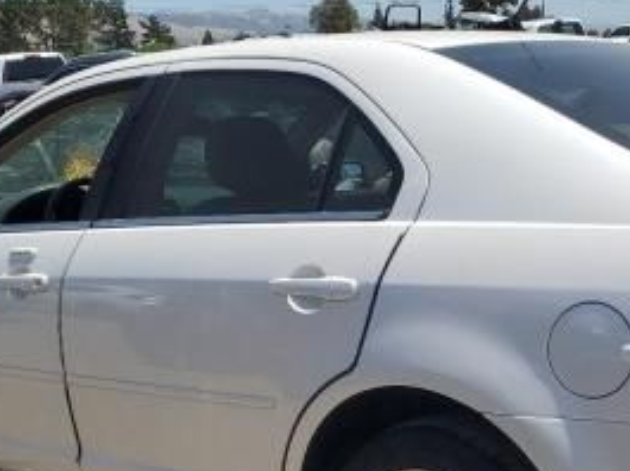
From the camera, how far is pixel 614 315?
252cm

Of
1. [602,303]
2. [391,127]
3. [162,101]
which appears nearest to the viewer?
[602,303]

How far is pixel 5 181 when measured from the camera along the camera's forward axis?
452 cm

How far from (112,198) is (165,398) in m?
0.68

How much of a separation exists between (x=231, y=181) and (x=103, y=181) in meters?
0.53

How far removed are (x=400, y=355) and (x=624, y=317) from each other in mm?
548

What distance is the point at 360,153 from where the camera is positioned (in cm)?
322

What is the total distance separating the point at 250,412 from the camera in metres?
3.22

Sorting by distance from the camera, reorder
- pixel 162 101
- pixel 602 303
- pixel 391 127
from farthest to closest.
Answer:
pixel 162 101
pixel 391 127
pixel 602 303

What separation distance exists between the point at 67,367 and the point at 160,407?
0.41 meters

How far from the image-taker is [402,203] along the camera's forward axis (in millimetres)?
3042

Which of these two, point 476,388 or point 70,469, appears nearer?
point 476,388

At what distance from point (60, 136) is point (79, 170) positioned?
145 millimetres

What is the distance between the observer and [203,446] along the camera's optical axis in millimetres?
3392

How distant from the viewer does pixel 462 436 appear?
276 centimetres

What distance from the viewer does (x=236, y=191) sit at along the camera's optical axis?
3.53m

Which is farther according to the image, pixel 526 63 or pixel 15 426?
pixel 15 426

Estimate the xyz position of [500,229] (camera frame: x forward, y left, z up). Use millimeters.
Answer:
(2802, -401, 14)

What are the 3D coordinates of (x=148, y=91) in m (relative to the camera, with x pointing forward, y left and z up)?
(3.89, 0.48, 0.41)

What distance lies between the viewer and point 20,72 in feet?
94.2

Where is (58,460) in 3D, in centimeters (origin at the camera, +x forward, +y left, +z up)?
(391, 76, -67)

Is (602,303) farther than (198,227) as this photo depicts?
No

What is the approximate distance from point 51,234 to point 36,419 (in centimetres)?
55
